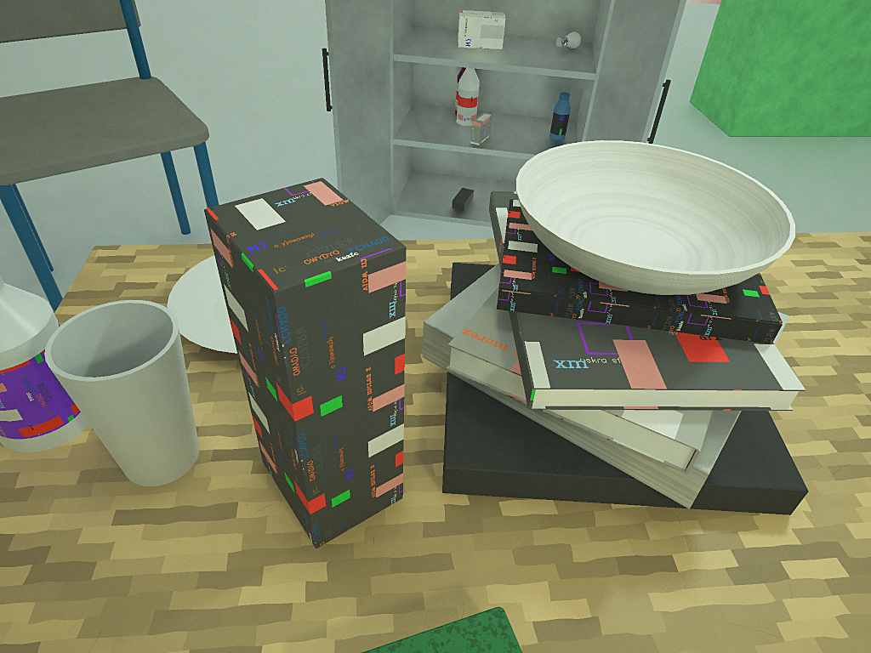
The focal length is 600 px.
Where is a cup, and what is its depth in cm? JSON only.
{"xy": [136, 398], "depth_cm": 34.6}
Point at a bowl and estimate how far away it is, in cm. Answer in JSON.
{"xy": [652, 216], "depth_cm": 45.3}
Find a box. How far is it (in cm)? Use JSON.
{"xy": [318, 347], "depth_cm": 27.9}
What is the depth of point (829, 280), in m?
0.63
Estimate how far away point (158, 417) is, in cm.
36.6
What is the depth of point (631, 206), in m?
0.46
